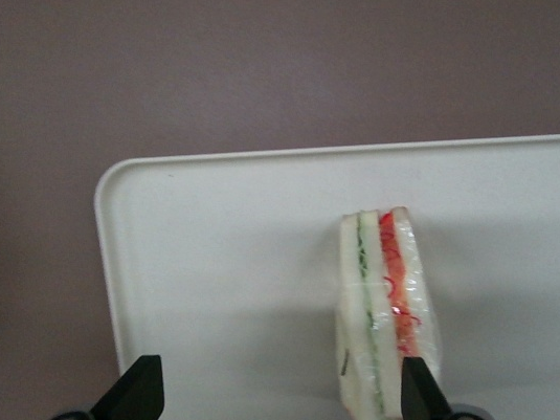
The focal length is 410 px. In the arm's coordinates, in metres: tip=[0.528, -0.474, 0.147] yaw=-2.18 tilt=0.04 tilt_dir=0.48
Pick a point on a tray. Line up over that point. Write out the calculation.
Tray: pixel (209, 279)
Where the gripper would land: (305, 273)
Offset right in the picture: about -0.073 m
Offset up in the picture: about -0.004 m
Picture right, in the arm's axes = (cos(yaw), sin(yaw)) = (cos(-2.18), sin(-2.18)) = (-0.572, -0.820)
Picture up, in the arm's axes = (-sin(yaw), cos(yaw)) = (0.820, -0.572)
Move = offset right * picture right + offset up * picture up = -0.073 * (-0.572, -0.820) + (-0.004) * (0.820, -0.572) = (0.038, 0.062) m
Target = tip + move = (0.528, -0.474) + (0.038, 0.062) = (0.566, -0.412) m
Distance to move = sqrt(0.038^2 + 0.062^2) = 0.073 m
Lined up before the move (within 0.02 m)? 0.073 >= 0.02, so no
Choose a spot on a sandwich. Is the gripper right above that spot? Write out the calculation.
Sandwich: pixel (382, 322)
Where the gripper would land: (305, 273)
Offset right in the picture: about 0.049 m
Offset up in the picture: about -0.013 m
Picture right, in the arm's axes = (cos(yaw), sin(yaw)) = (cos(-2.18), sin(-2.18)) = (-0.572, -0.820)
Picture up, in the arm's axes = (-sin(yaw), cos(yaw)) = (0.820, -0.572)
Move = offset right * picture right + offset up * picture up = 0.049 * (-0.572, -0.820) + (-0.013) * (0.820, -0.572) = (-0.039, -0.033) m
Target = tip + move = (0.528, -0.474) + (-0.039, -0.033) = (0.489, -0.507) m
Distance to move = sqrt((-0.039)^2 + (-0.033)^2) = 0.051 m
Lined up (within 0.02 m)? 0.051 >= 0.02, so no
